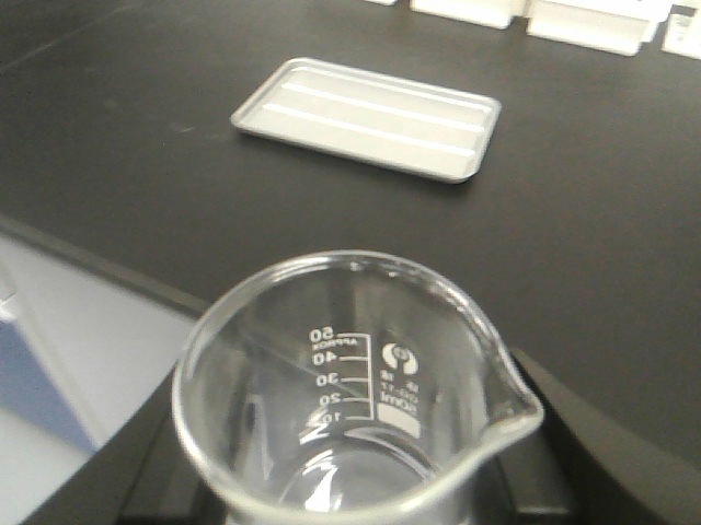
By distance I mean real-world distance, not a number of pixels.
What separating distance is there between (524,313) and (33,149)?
0.446 meters

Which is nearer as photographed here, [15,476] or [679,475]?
[679,475]

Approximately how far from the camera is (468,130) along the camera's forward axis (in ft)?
1.741

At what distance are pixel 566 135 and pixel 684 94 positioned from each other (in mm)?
175

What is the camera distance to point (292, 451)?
124mm

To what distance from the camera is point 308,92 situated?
22.54 inches

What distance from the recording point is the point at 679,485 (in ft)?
0.227

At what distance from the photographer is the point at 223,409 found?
0.102m

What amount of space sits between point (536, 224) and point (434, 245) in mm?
90

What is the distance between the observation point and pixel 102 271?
0.406 metres

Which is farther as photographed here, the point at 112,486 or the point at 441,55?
the point at 441,55

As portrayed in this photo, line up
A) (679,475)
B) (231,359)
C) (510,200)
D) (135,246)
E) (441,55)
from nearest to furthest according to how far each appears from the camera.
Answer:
1. (679,475)
2. (231,359)
3. (135,246)
4. (510,200)
5. (441,55)

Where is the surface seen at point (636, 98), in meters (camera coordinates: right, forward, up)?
(0.310, 0.591, 0.159)

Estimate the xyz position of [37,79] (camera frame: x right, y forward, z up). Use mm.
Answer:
(-334, 586, 179)

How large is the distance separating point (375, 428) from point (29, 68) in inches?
25.14

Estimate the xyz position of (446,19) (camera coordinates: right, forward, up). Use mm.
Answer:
(127, 718, 299)

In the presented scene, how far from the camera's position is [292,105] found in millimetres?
553

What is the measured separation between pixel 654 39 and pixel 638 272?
1.413 feet

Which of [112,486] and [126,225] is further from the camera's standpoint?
[126,225]

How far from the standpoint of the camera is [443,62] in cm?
63.3

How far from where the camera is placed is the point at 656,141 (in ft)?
1.758

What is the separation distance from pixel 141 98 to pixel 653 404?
0.521 m

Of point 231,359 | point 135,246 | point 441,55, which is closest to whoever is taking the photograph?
point 231,359
